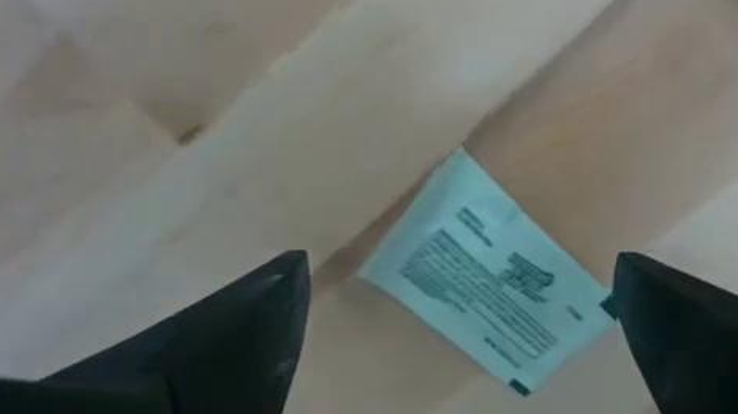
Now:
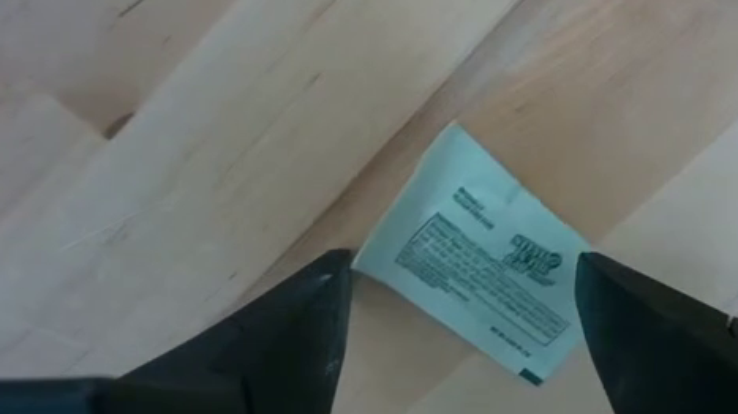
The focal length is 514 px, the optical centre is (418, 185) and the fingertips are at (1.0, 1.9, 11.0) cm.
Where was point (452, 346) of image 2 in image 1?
[446, 354]
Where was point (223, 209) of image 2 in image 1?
[274, 218]
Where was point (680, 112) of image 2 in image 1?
[697, 157]
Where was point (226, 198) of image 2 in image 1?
[278, 208]
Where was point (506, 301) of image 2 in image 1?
[500, 314]
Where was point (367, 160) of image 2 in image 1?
[402, 184]
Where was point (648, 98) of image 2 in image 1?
[668, 143]
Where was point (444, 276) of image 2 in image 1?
[443, 288]
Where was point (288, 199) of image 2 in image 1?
[330, 215]
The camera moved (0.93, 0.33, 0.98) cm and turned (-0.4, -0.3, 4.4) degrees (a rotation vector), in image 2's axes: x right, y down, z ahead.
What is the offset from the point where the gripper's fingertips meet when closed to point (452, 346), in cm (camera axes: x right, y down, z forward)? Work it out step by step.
Same point in image 1: (446, 354)
Lens distortion: small
Without the rotation = (446, 354) rotated by (0.4, 0.3, -4.4) degrees = (461, 347)
Disparity in x = 461 - 452 = 9 px, too small to triangulate
Depth by eye ≈ 11.8 cm
Right of the camera = (x - centre x) × depth / focal length = (452 - 418) × 11.8 / 514 = 0.8 cm
Down from the camera = (y - centre y) × depth / focal length = (346 - 185) × 11.8 / 514 = 3.7 cm
Offset = (right, down, depth) - fingertips = (0.8, 3.7, 11.8) - (1.0, 1.9, 11.0) = (-0.2, 1.8, 0.8) cm
Would closing now pinch that exact spot? no
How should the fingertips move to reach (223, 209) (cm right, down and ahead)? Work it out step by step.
Same point in image 1: (274, 218)
Lens distortion: small
Without the rotation = (274, 218) rotated by (0.4, 0.3, -4.4) degrees = (280, 225)
Disparity in x = 280 - 223 = 57 px
Pixels from centre = 280 - 418 = -138 px
Depth = (focal length × move right - pixels from centre × move ahead) / disparity = (514 × 0.93 - (-138) × 0.98) / 57 = (478.02 - (-135.24)) / 57 = 613.26 / 57 = 10.8 cm
Right of the camera = (x - centre x) × depth / focal length = (223 - 418) × 10.8 / 514 = -4.1 cm
Down from the camera = (y - centre y) × depth / focal length = (209 - 185) × 10.8 / 514 = 0.5 cm
Offset = (right, down, depth) - fingertips = (-4.1, 0.5, 10.8) - (1.0, 1.9, 11.0) = (-5.1, -1.4, -0.2) cm
Would closing now pinch that exact spot? no
